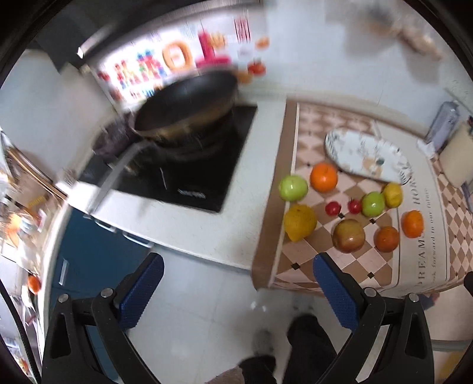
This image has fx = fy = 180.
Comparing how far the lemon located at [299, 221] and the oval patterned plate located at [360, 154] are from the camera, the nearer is the lemon.
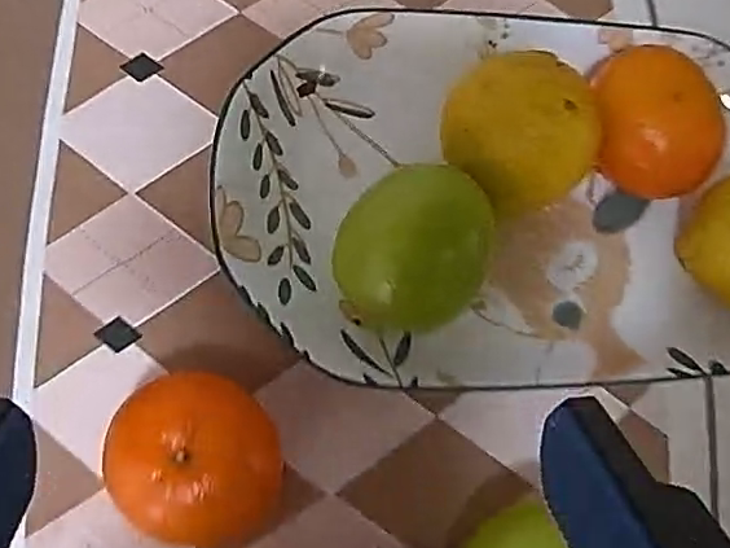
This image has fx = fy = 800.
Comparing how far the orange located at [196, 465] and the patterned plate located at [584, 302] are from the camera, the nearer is the orange.
